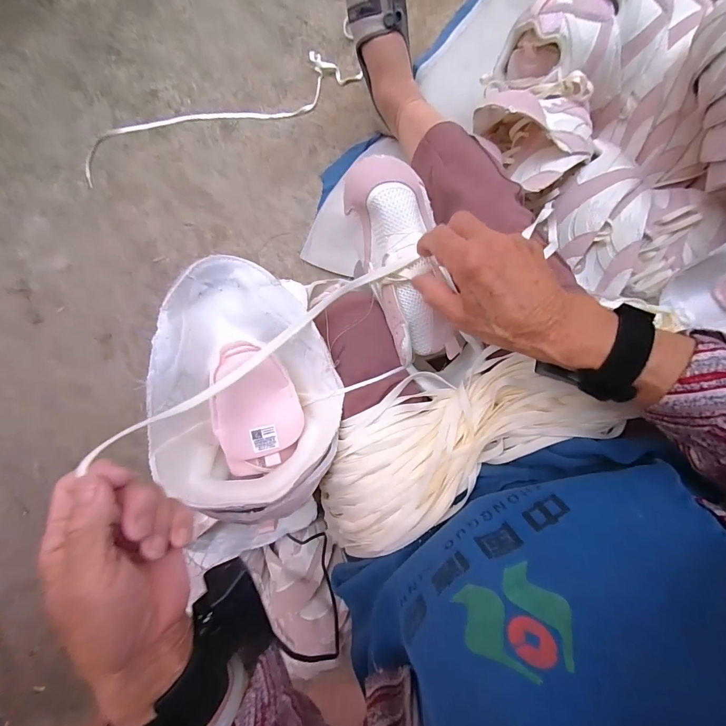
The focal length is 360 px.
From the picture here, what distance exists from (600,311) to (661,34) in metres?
0.50

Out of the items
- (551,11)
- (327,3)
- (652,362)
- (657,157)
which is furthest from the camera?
(327,3)

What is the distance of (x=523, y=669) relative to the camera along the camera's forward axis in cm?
18.4

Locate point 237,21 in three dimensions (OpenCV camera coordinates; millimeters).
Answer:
(-240, -652, 696)

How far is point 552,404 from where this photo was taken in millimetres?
333

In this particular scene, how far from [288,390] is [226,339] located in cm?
8.0

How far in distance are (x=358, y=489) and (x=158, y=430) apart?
7.50 inches

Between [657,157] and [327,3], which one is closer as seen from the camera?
[657,157]

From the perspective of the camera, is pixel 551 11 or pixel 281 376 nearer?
pixel 281 376

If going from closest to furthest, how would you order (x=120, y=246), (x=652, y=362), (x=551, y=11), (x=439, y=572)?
(x=652, y=362) < (x=439, y=572) < (x=551, y=11) < (x=120, y=246)

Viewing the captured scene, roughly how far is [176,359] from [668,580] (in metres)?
0.36

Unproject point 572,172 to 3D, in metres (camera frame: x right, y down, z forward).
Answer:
(0.293, -0.267, 0.509)

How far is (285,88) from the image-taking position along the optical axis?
2.307ft

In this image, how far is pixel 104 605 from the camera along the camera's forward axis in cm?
18.7

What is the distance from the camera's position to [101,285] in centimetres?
88.5

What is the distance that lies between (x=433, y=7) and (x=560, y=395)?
2.373 ft

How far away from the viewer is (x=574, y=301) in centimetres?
25.0

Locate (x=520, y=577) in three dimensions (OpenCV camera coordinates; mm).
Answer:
(102, 138, 234)

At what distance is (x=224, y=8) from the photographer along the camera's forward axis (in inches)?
27.47

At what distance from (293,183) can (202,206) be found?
201mm

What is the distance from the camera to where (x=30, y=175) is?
820 millimetres

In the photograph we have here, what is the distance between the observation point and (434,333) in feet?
1.23
